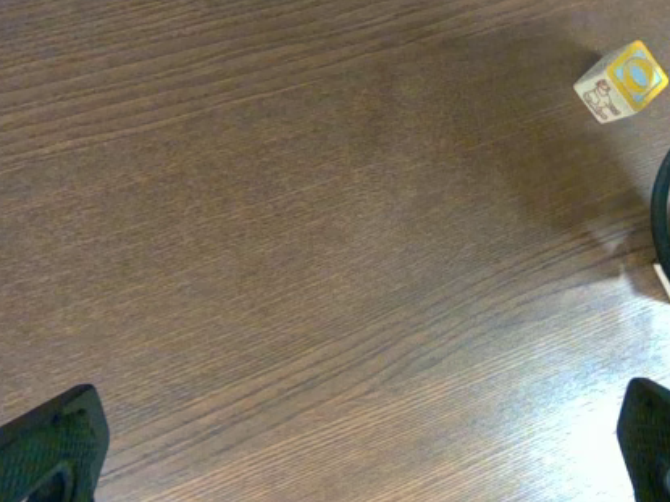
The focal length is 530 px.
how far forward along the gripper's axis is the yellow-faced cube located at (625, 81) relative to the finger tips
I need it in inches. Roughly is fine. The yellow-faced cube located at (625, 81) is 9 in ahead.
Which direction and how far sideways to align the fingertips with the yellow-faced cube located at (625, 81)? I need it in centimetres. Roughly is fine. For the yellow-faced cube located at (625, 81): 14 cm to the right.
